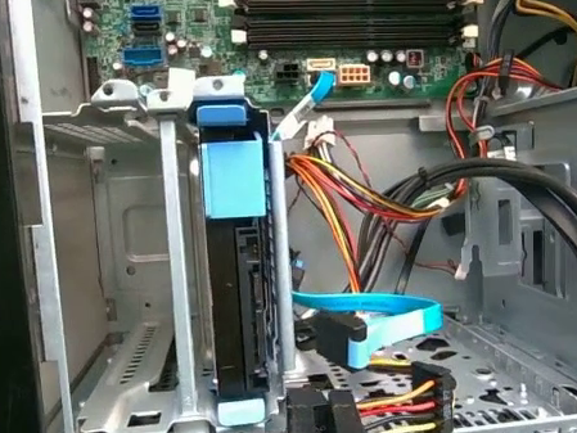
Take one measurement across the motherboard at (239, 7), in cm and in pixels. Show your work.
True size ≈ 23.4 cm
Edge pixels: (80, 7), (468, 7)
Size in pixels = 468 − 80 = 388 px
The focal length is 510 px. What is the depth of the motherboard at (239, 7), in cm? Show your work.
Depth = focal length × true size ÷ size in pixels = 510 × 23.4 ÷ 388 = 30.8 cm
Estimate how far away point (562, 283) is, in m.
0.27
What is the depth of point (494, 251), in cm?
29.7
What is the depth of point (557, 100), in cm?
24.6
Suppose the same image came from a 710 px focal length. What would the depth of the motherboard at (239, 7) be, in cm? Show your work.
Depth = focal length × true size ÷ size in pixels = 710 × 23.4 ÷ 388 = 42.8 cm
